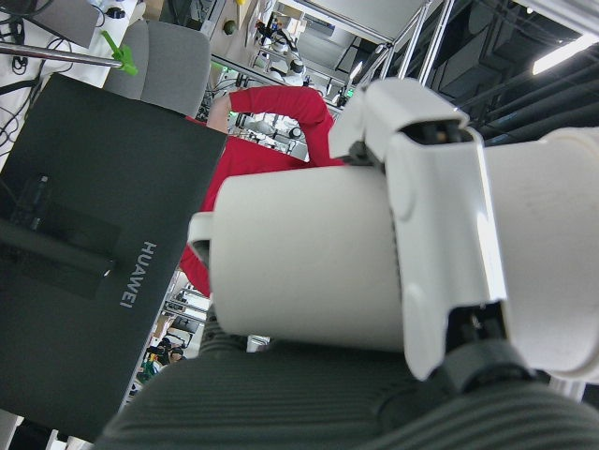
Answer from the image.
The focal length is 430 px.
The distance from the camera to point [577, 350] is 10.4 cm.
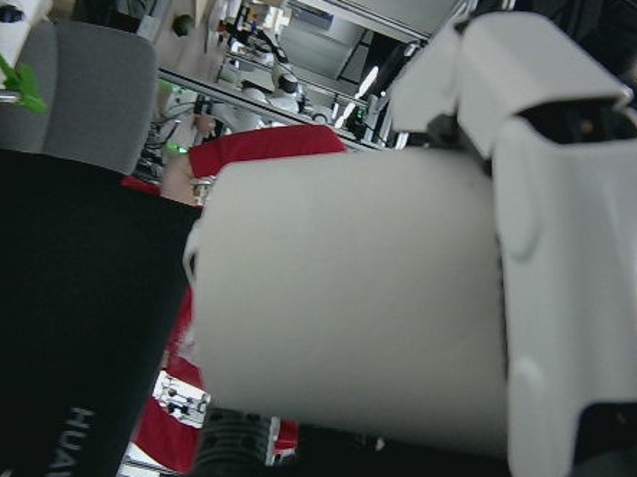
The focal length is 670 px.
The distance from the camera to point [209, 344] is 12.3 cm.
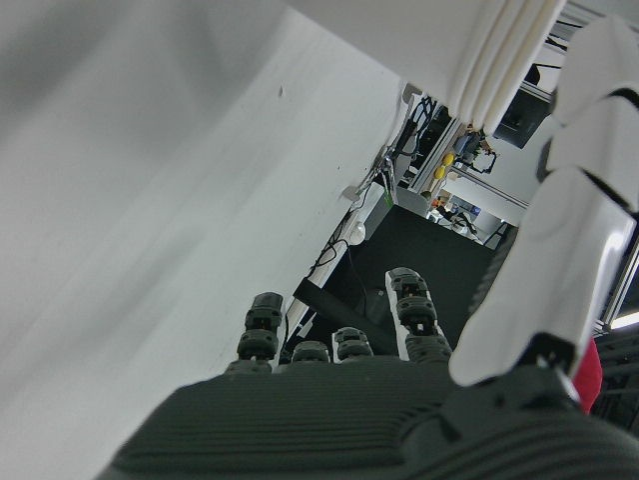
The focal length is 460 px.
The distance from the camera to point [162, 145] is 21.0 cm.
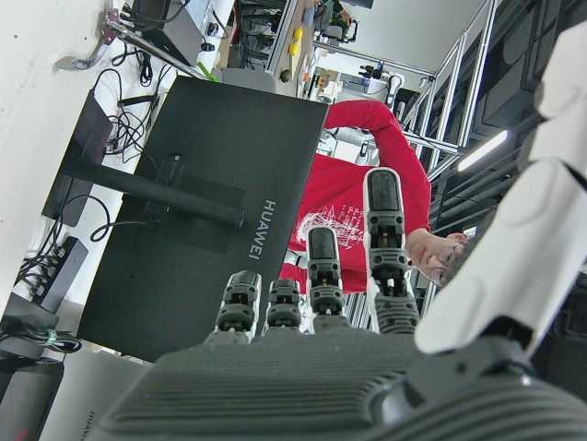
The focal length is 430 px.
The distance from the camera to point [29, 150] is 54.1 cm.
